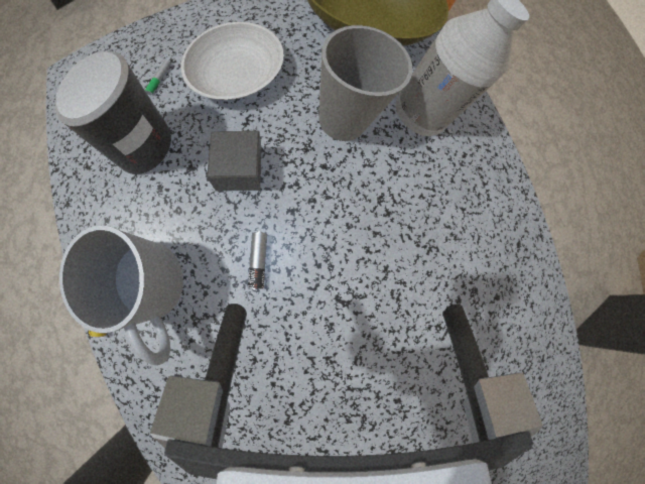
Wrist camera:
the bottle near 460,67 depth estimate (mm)	213
the block near 235,160 depth estimate (mm)	255
the battery near 257,260 depth estimate (mm)	276
the can near 113,113 depth estimate (mm)	180
the bowl near 232,61 depth estimate (mm)	307
the cup near 362,70 depth estimate (mm)	268
closer to camera (pixel 541,145 vs pixel 278,304)	pixel 278,304
